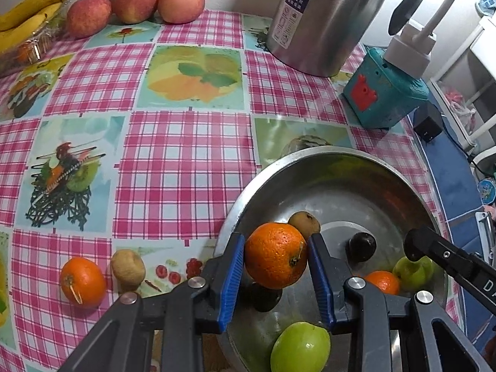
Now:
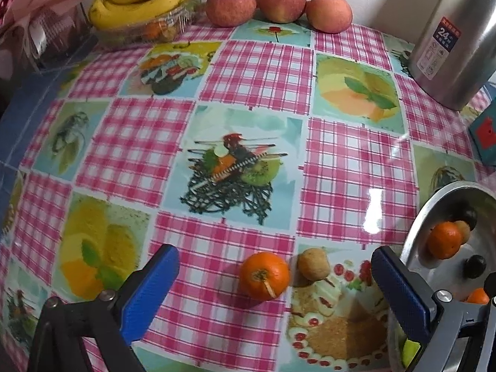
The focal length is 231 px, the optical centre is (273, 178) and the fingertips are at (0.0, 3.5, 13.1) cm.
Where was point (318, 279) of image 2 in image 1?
[134, 283]
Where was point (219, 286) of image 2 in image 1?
[59, 296]
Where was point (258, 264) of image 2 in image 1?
[68, 269]
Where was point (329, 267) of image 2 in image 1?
[140, 269]
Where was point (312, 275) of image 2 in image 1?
[121, 278]
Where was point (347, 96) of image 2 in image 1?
[178, 82]
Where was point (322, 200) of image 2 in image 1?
[137, 197]
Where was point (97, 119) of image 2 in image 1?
out of view
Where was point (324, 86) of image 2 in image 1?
[153, 77]
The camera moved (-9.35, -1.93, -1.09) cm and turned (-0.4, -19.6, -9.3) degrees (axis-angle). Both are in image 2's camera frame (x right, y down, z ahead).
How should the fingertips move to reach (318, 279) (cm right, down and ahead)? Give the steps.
Same point in image 1: (134, 283)
Lens distortion: too large to triangulate
Estimated depth: about 16.0 cm
Right of the camera: about 3.4 cm
Down from the camera: about 7.6 cm
Offset = (right, down, depth) - fingertips = (3.4, 7.6, 16.0) - (0.0, 3.5, 13.1) = (3.4, 4.1, 2.9) cm
Between the fingers? no
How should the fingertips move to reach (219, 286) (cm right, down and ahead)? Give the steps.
Same point in image 1: (59, 296)
Lens distortion: too large to triangulate
Estimated depth: about 16.7 cm
Right of the camera: about -4.3 cm
Down from the camera: about 8.7 cm
Offset = (right, down, depth) - fingertips = (-4.3, 8.7, 16.7) - (0.0, 3.5, 13.1) = (-4.3, 5.2, 3.6) cm
Between the fingers? no
